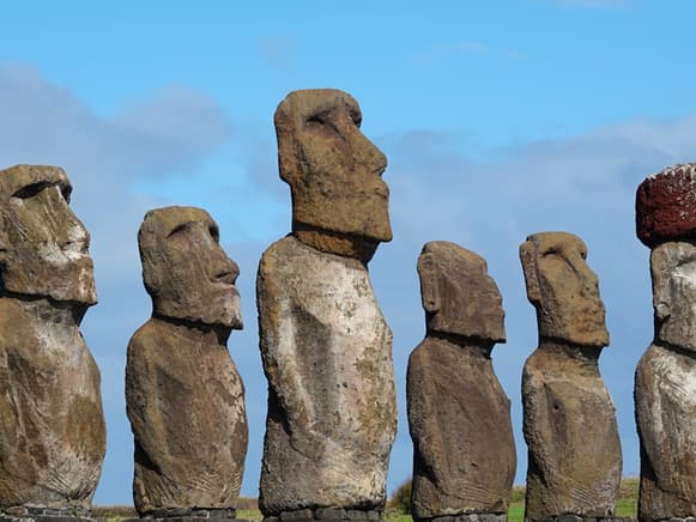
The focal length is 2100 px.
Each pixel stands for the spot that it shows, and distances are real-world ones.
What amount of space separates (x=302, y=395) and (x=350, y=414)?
450mm

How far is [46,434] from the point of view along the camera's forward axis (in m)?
17.0

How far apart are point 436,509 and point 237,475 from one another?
2.27 m

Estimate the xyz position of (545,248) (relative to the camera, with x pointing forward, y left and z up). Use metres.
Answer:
(21.61, -2.03, 0.13)

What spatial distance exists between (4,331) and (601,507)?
6.92m

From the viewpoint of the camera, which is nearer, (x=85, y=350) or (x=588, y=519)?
(x=85, y=350)

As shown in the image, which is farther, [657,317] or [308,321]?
[657,317]

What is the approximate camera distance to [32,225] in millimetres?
17330

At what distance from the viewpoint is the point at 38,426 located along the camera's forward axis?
55.9 feet

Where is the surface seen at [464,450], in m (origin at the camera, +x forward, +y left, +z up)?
(19.62, -1.09, -1.78)

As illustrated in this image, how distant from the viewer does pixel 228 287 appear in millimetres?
18306

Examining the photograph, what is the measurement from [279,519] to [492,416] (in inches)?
106

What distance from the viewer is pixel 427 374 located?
19812 millimetres

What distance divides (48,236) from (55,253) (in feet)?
0.50

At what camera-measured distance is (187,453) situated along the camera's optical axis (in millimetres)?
17843

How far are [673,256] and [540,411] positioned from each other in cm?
259

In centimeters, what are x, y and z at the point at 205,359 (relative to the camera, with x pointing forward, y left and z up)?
(1808, 123, -85)

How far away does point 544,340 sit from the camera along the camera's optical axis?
70.5ft

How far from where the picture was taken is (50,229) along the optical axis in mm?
17425

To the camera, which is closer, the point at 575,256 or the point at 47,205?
the point at 47,205

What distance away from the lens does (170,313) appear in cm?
1811
